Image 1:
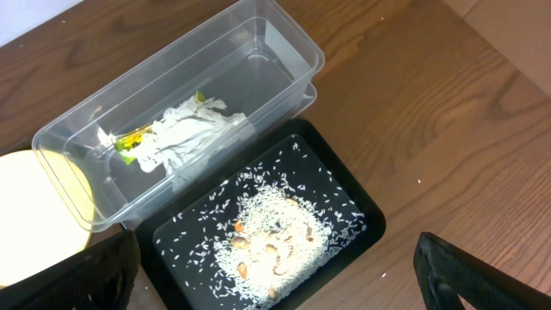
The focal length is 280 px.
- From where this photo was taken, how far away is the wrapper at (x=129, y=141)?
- About 36.9 centimetres
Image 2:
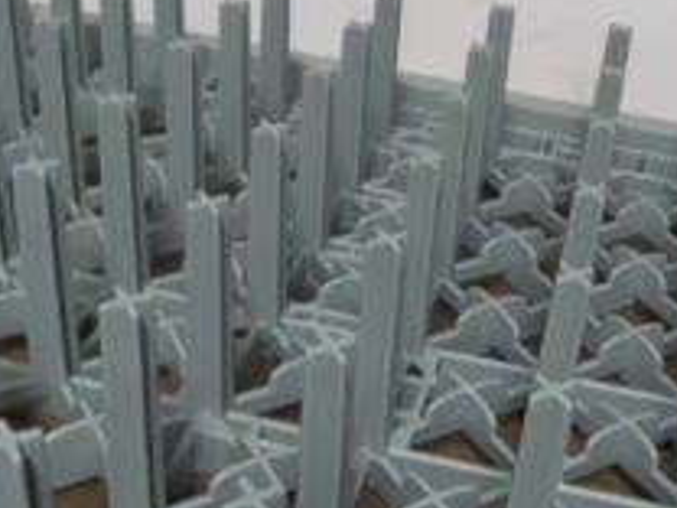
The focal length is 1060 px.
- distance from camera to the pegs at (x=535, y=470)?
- About 25.6 centimetres
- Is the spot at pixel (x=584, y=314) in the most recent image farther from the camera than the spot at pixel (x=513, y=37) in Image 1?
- No
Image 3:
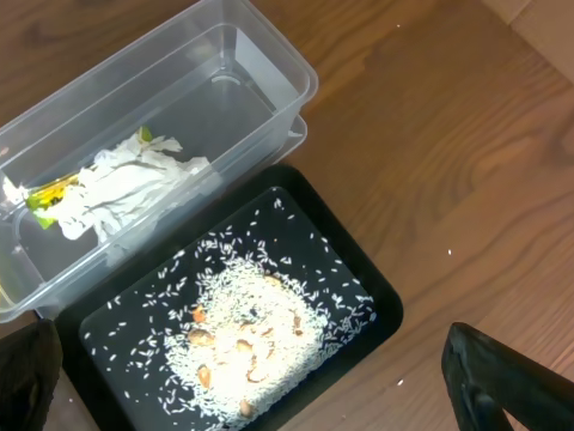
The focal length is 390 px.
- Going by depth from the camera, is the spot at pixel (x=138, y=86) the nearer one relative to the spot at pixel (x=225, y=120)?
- Yes
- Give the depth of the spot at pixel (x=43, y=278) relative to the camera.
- About 35.7 centimetres
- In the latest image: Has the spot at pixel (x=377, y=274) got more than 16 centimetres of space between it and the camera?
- Yes
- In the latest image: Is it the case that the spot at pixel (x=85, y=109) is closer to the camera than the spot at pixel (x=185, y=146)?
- Yes
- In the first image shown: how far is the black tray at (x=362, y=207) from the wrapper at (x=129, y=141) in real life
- About 32.6 centimetres
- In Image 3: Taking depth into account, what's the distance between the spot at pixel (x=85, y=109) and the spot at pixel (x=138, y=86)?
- About 5.6 centimetres
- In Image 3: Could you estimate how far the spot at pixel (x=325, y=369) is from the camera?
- About 37.3 centimetres
